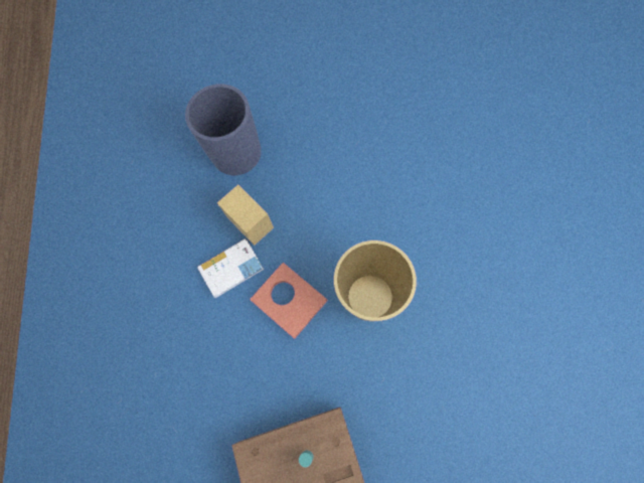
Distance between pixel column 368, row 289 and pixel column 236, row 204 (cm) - 18 cm
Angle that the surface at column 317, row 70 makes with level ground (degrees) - 0°
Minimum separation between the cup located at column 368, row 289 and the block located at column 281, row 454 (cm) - 9 cm
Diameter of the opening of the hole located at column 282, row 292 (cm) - 3 cm
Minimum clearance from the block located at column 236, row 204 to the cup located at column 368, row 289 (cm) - 11 cm
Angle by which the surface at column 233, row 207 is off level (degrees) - 0°
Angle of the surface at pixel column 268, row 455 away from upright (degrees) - 90°
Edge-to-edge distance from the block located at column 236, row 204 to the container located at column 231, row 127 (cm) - 3 cm
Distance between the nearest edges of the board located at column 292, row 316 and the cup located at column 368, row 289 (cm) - 2 cm
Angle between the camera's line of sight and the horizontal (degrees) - 73°
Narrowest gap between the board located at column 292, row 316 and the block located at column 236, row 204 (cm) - 4 cm
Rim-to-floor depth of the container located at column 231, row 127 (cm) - 9 cm
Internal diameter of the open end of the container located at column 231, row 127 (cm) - 6 cm
